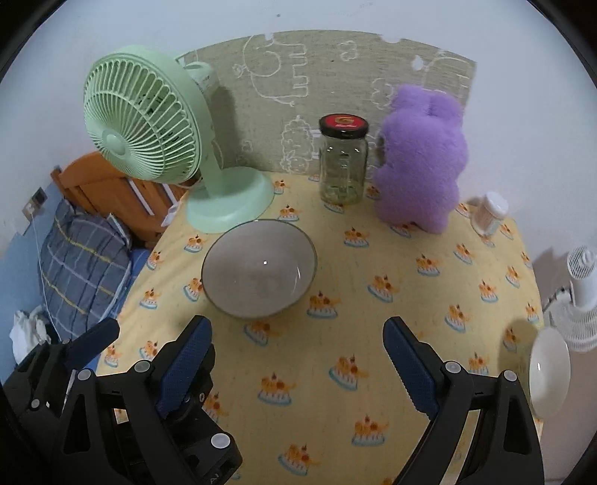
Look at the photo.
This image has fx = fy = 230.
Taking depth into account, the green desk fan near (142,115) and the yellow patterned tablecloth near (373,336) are 34.3 cm apart.
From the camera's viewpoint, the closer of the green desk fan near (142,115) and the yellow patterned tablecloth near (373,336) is the green desk fan.
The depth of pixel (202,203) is 38.2 cm.
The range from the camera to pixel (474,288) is 26.4 cm.
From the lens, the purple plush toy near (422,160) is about 25.7 cm away.
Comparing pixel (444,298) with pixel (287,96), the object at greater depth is pixel (287,96).
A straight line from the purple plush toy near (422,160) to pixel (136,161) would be 36.3 cm long.
